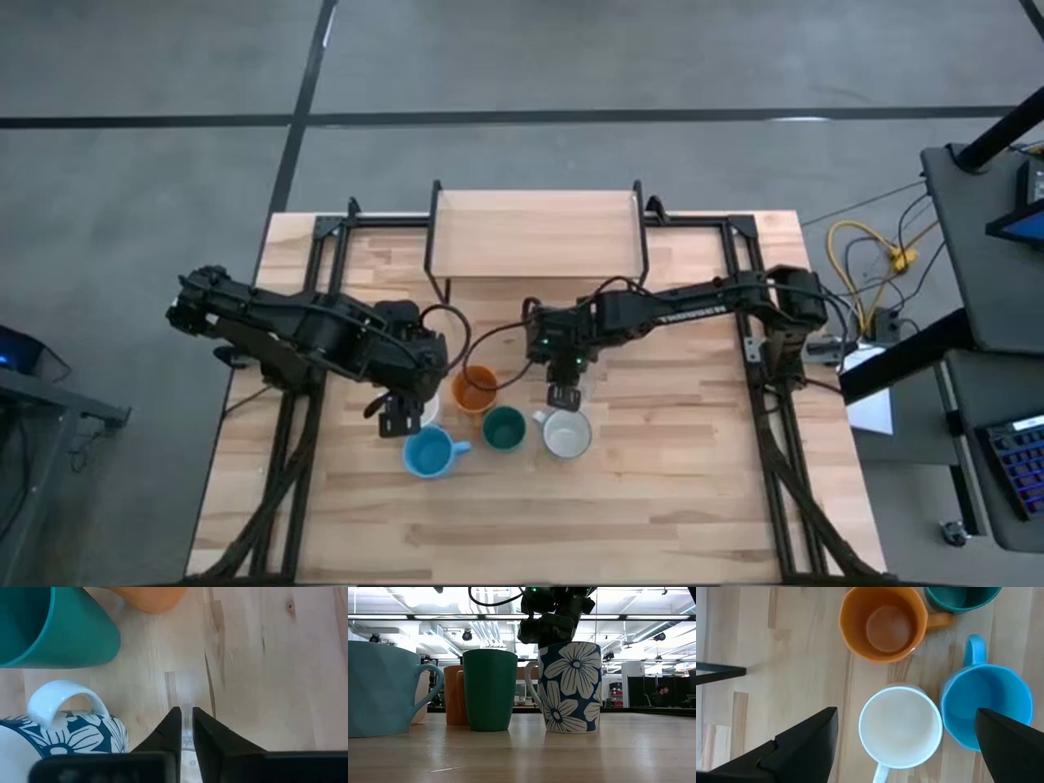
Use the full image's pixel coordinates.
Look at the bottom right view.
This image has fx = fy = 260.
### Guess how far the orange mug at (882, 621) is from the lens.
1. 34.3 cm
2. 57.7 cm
1

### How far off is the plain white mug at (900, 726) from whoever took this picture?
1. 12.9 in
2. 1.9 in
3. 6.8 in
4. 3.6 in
1

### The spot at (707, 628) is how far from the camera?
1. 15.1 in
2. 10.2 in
1

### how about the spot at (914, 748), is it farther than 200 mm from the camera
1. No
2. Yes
2

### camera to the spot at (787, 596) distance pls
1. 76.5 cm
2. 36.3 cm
2

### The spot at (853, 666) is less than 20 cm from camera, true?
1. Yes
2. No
2

